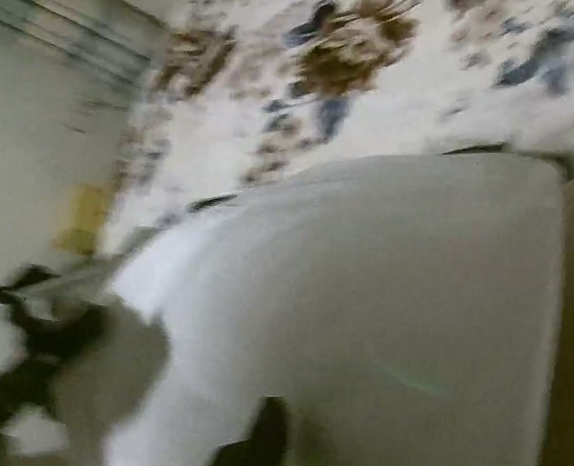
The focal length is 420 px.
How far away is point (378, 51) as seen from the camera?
1.095 feet

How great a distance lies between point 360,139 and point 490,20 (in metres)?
0.142

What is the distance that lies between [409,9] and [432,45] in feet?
0.187

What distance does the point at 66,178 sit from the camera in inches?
63.73

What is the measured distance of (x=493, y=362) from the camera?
0.096 metres

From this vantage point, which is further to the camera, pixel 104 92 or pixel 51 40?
pixel 104 92

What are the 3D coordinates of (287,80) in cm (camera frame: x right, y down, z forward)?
(-0.5, -15.3, 40.6)

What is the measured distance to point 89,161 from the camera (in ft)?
5.601

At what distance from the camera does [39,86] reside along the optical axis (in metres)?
1.530

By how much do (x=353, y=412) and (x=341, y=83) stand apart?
11.91 inches

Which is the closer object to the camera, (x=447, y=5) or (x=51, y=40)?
(x=447, y=5)

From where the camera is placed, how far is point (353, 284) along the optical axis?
13.2cm

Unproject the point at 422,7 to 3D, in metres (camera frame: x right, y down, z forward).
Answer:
(0.104, -0.201, 0.317)

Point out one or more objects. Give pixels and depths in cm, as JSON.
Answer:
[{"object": "garment", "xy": [374, 349], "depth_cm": 11.8}]

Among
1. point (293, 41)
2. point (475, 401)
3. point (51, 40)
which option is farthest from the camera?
point (51, 40)

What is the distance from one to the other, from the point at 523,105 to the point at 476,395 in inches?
8.59

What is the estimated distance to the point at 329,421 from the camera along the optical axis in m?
0.115

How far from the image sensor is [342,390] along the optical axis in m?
0.118
